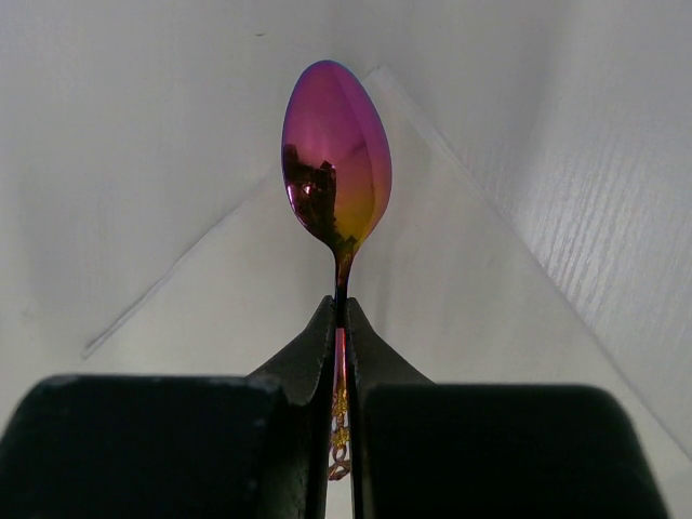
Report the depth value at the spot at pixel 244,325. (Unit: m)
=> The spot at pixel 244,325 sits about 0.186 m away.
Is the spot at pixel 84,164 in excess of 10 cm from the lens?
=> yes
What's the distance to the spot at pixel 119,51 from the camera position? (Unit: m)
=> Looks like 0.161 m.
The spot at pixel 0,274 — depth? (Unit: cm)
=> 20.5 cm.
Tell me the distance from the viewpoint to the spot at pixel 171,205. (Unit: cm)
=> Roughly 17.6 cm from the viewpoint.
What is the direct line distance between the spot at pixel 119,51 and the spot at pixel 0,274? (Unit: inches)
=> approx 5.0 in
